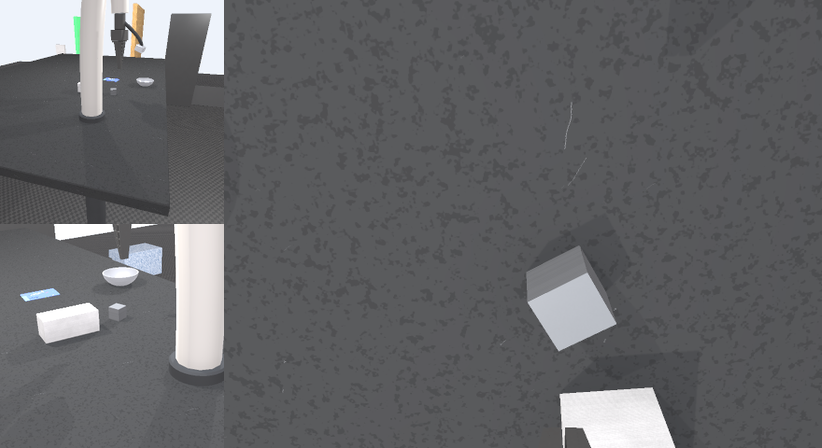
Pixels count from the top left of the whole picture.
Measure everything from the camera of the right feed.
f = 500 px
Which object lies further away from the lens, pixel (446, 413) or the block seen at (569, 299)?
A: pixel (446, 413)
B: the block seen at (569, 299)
A
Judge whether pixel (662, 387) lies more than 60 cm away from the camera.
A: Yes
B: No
B
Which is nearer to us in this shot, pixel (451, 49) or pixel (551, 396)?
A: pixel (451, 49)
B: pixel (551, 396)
A
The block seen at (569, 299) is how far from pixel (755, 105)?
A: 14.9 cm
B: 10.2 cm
B
